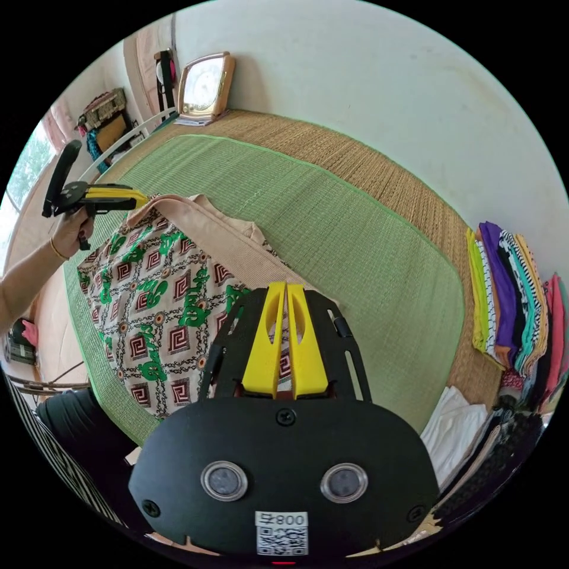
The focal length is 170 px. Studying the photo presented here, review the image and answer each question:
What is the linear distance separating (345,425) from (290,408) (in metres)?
0.019

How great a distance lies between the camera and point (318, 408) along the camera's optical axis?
0.156 ft

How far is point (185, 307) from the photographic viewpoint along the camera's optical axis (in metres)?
0.233

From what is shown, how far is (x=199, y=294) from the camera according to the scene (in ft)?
0.786

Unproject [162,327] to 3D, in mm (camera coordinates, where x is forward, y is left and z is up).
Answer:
(223, 201, -63)

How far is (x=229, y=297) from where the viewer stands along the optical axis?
238 mm

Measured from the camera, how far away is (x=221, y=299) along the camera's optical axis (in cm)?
24.0

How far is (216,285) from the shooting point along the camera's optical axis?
0.797 ft

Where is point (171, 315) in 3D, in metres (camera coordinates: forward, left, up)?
(0.230, 0.185, -0.042)

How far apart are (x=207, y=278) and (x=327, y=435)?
0.253 m

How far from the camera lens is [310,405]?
0.158 feet

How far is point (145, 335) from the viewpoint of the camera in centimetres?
21.7

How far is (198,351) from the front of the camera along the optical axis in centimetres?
21.9

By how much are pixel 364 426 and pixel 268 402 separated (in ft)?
0.111

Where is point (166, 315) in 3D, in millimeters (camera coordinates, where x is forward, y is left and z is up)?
(229, 195, -43)
